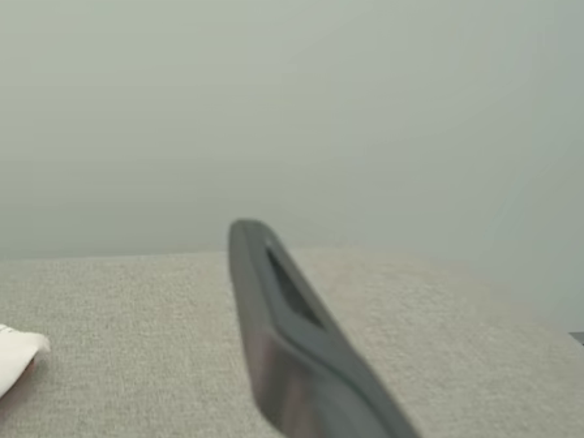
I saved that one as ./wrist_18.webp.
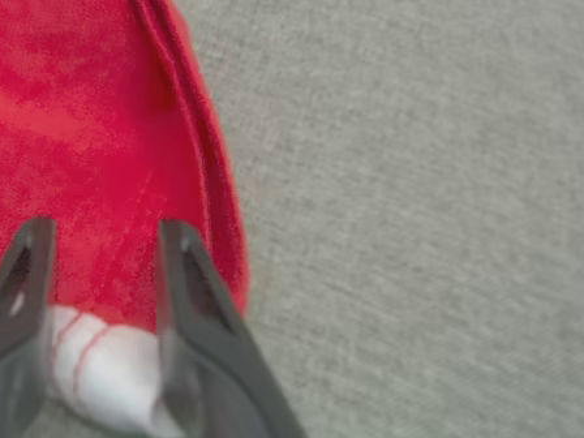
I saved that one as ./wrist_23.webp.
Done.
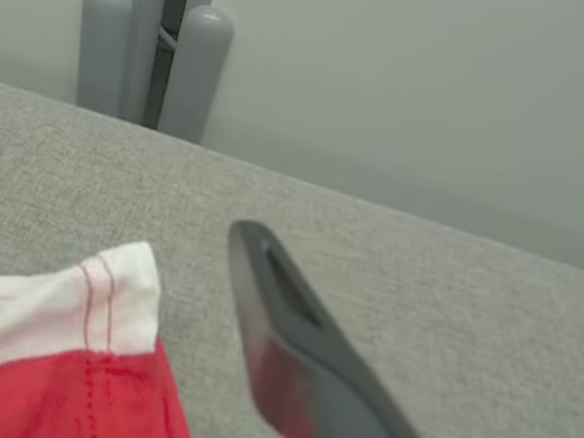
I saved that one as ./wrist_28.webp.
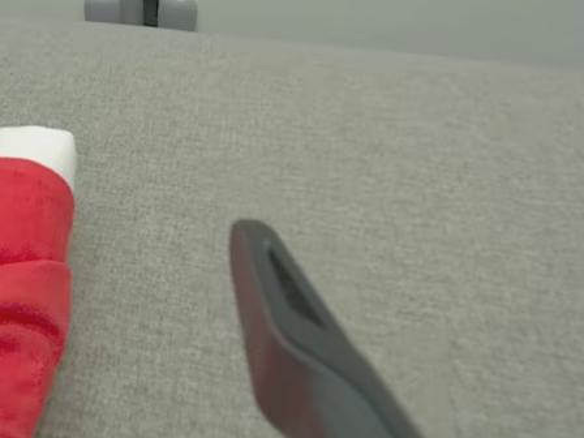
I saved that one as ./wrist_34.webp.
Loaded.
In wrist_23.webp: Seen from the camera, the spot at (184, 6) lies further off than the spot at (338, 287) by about 0.027 m.
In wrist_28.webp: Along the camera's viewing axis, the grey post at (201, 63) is 0.500 m out.
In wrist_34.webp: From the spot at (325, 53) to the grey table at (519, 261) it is 0.170 m.
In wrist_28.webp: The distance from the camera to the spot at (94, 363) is 0.166 m.
